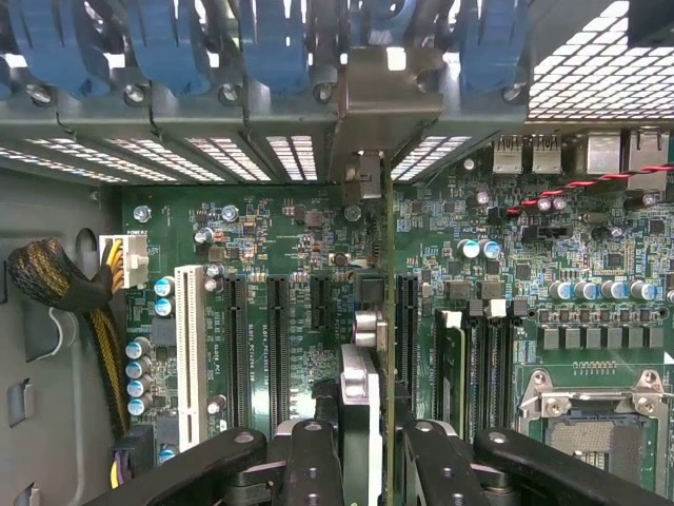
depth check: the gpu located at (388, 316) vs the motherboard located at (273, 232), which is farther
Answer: the motherboard
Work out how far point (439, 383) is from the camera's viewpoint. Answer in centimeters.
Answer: approx. 20.0 centimeters
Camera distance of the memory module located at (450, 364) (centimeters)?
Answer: approx. 18.6 centimeters
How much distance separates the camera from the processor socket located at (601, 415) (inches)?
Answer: approx. 8.0 inches
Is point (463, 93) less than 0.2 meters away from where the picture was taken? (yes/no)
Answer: yes
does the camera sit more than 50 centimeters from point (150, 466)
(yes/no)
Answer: no
